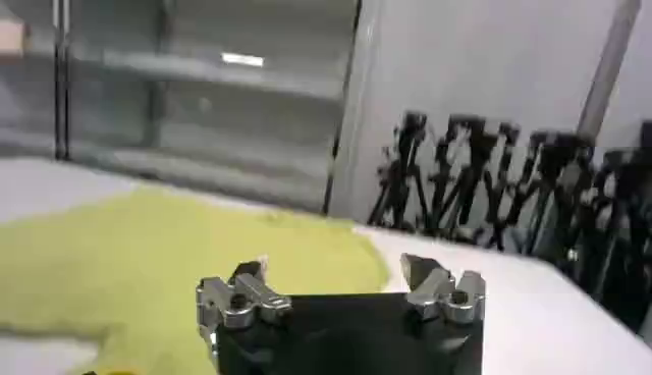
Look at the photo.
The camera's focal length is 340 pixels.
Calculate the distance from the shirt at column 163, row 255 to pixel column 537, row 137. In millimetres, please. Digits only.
1445
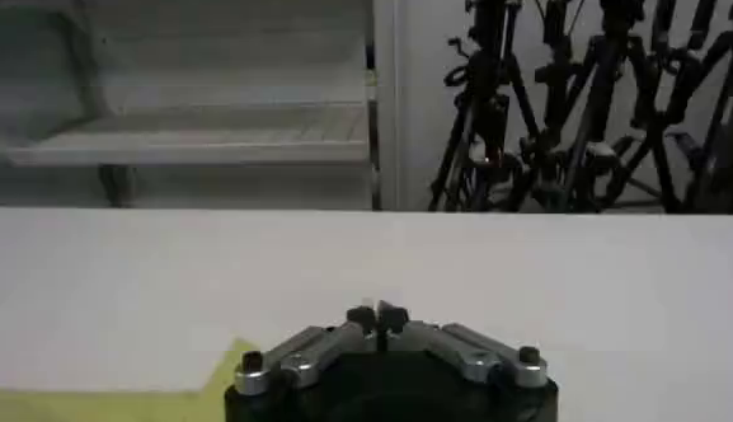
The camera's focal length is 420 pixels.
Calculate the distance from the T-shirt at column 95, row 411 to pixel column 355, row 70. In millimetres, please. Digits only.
1085
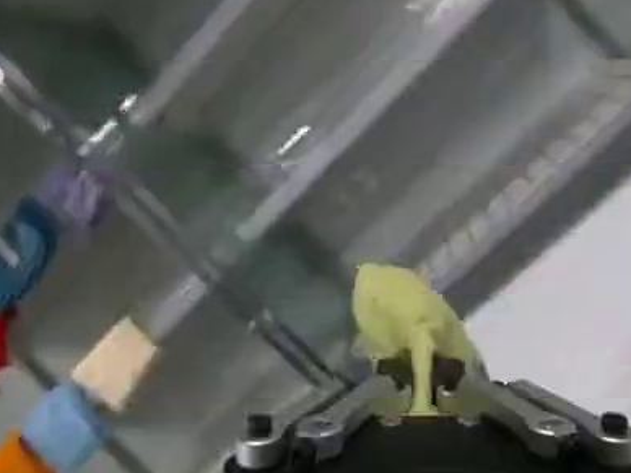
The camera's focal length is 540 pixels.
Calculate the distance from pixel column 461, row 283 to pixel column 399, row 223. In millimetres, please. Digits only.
242
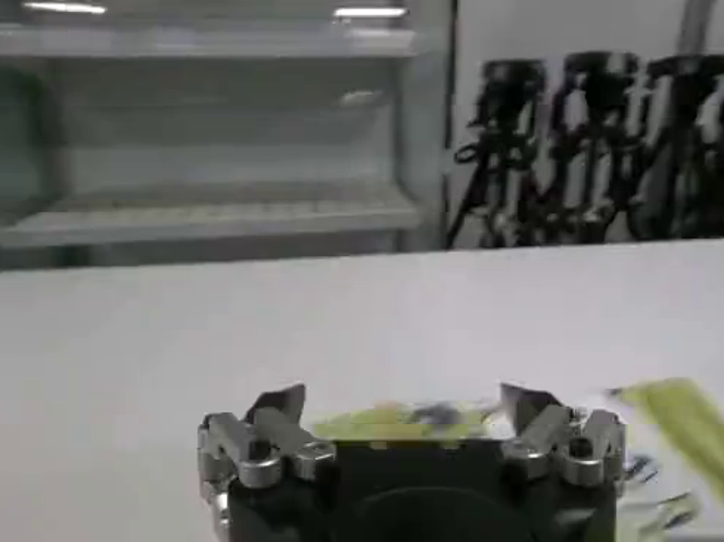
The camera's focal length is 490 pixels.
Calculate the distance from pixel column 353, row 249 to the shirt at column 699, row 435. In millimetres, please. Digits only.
1189
